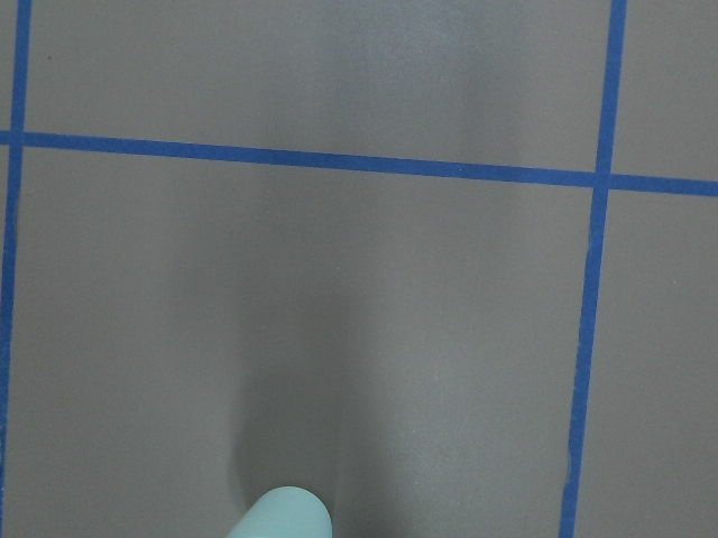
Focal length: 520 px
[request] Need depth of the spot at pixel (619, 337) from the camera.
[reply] 34.4 centimetres.
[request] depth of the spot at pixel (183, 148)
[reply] About 35.5 centimetres from the camera.
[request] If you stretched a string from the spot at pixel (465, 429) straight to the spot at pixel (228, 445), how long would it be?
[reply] Straight line: 16.4 centimetres.
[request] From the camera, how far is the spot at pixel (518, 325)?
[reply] It's 34.7 centimetres away.
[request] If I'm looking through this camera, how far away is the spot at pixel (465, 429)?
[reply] Maybe 35.2 centimetres.
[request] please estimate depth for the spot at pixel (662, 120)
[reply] It's 33.7 centimetres away.
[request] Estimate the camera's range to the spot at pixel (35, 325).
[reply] 36.7 centimetres.
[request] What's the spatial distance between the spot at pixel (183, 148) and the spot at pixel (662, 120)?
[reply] Best guess: 31.9 centimetres.
